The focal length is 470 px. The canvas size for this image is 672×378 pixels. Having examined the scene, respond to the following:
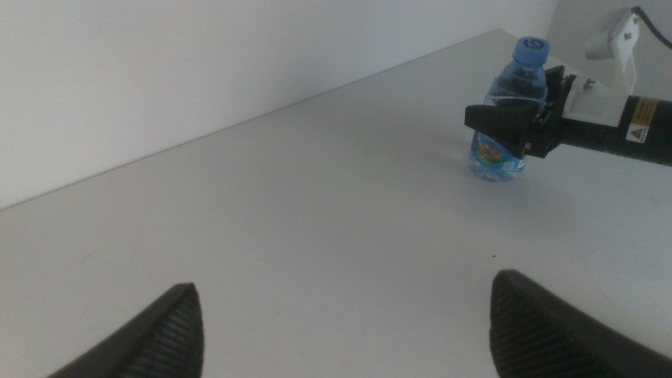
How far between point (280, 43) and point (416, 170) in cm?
23.4

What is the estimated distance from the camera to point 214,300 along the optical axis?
1.475 ft

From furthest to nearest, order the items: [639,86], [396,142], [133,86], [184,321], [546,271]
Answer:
[639,86], [396,142], [133,86], [546,271], [184,321]

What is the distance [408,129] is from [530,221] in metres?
0.202

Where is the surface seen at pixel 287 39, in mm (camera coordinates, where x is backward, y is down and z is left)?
(-603, -193, 68)

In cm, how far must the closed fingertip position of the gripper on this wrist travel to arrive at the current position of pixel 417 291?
34.9

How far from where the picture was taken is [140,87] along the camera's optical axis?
53.4 centimetres

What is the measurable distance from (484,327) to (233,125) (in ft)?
1.336

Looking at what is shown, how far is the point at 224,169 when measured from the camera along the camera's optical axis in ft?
1.917

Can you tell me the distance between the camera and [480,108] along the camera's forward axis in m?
0.504

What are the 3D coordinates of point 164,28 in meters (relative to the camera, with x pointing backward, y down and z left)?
(-0.508, -0.173, 0.188)

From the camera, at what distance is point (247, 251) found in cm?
49.1

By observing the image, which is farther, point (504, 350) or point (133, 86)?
point (133, 86)

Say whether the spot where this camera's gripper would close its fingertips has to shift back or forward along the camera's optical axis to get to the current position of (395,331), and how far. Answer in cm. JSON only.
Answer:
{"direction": "forward", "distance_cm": 30.6}

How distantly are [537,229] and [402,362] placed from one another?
0.219 meters

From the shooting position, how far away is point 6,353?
1.355 ft

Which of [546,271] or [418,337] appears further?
[546,271]

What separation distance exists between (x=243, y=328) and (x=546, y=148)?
13.42 inches

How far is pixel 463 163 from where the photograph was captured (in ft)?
1.934

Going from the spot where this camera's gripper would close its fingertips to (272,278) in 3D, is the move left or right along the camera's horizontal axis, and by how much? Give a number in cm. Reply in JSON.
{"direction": "left", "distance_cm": 7.1}

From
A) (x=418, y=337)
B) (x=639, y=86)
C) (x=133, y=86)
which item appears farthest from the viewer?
(x=639, y=86)

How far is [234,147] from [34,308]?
0.280 m

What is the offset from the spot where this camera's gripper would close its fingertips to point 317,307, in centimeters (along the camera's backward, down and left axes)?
(-32.4, 7.9, 2.6)

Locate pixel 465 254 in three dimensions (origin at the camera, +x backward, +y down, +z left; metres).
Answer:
(-0.488, 0.065, -0.128)

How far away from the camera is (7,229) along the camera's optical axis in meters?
0.517

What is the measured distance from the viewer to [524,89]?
0.481 metres

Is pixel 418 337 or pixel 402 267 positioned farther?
pixel 402 267
